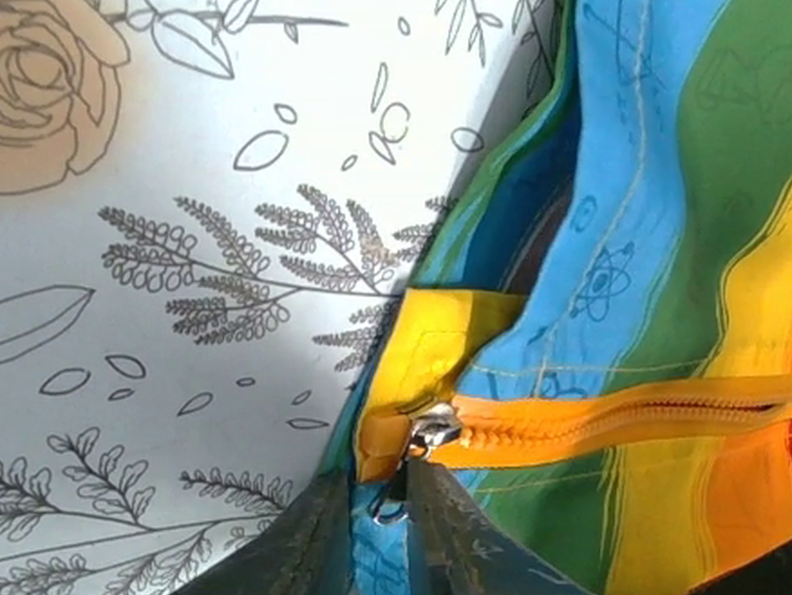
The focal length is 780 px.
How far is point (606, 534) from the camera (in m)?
0.211
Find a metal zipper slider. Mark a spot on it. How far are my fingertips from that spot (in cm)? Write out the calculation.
Where the fingertips would meet: at (374, 479), depth ≈ 14.9 cm
Metal zipper slider: at (436, 425), depth ≈ 15.5 cm
Forward = object depth - fingertip depth = 15.5 - 14.9 = 0.6 cm
Right of the fingertips ≈ 1.2 cm
Down from the fingertips ≈ -1.0 cm
Distance = √(forward² + right² + down²) = √(0.6² + 1.2² + (-1.0)²) = 1.7 cm
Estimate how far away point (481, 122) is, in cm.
13.1
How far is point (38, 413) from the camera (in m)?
0.107
